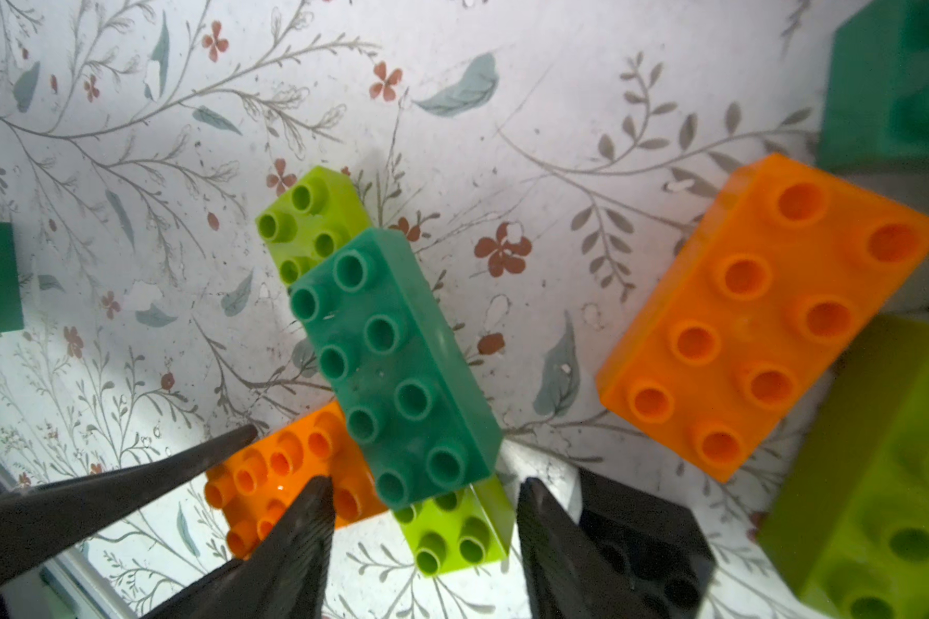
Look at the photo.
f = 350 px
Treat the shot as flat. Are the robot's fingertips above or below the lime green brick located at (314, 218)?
below
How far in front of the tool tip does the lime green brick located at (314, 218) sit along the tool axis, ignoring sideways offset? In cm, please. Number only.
4.4
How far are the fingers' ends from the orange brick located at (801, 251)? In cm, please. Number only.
10.0
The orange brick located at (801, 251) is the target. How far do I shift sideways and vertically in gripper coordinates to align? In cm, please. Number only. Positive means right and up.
[7.7, 6.4]
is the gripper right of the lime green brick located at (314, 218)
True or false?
true
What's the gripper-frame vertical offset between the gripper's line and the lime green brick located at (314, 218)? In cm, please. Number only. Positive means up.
6.1
